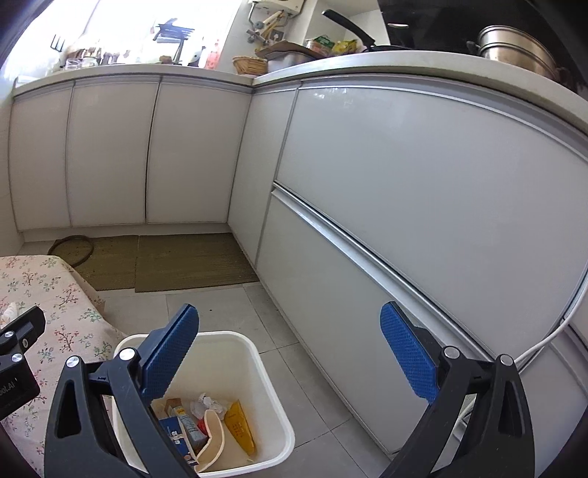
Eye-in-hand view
> At what distance from the camera does the spot at pixel (x=421, y=265) appear? Use a full sentence.
By my estimate, the spot at pixel (x=421, y=265) is 29 cm from the camera.
> Between the spot at pixel (x=171, y=348) and the spot at pixel (x=350, y=134), what's the distance? Use a full sentence.
The distance separating the spot at pixel (x=171, y=348) and the spot at pixel (x=350, y=134) is roughly 45 cm.
> Looking at this photo, what's the depth of the spot at pixel (x=327, y=119)? Use a full sentence.
The spot at pixel (x=327, y=119) has a depth from the camera of 45 cm.
> Need depth of the spot at pixel (x=350, y=134) from the camera. Use a full sentence.
The distance from the camera to the spot at pixel (x=350, y=134) is 40 cm.
> For this image, determine the depth of the spot at pixel (x=226, y=153). Use a full sentence.
Measured from the camera, the spot at pixel (x=226, y=153) is 90 cm away.
> So how far away from us is the spot at pixel (x=340, y=289) in this picture? Use a full sentence.
From where the picture was taken, the spot at pixel (x=340, y=289) is about 44 cm away.
> How far away does the spot at pixel (x=167, y=317) sit from the point where this was shot? Use a full sentence.
Looking through the camera, the spot at pixel (x=167, y=317) is about 60 cm away.
> Checking: how far is the spot at pixel (x=171, y=348) from my camera right now? Use a full sentence.
Looking through the camera, the spot at pixel (x=171, y=348) is about 7 cm away.
